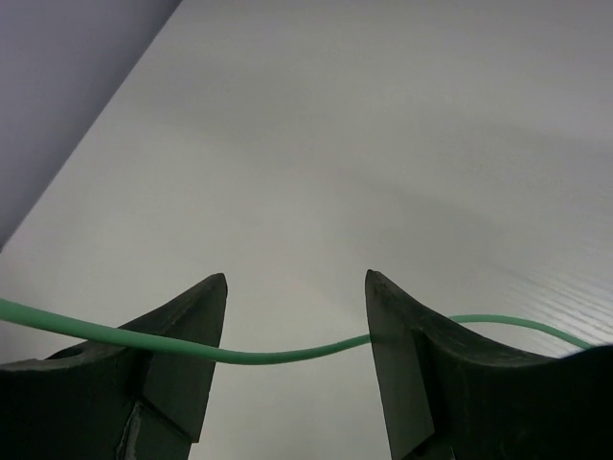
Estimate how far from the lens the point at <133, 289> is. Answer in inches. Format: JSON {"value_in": 15.3}
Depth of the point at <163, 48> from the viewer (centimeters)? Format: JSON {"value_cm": 57.3}
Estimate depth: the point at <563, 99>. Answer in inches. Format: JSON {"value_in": 10.4}
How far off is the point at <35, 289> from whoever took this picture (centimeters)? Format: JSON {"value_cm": 46.9}
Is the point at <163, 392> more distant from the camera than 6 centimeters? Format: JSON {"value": true}
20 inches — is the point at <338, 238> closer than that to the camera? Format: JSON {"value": true}
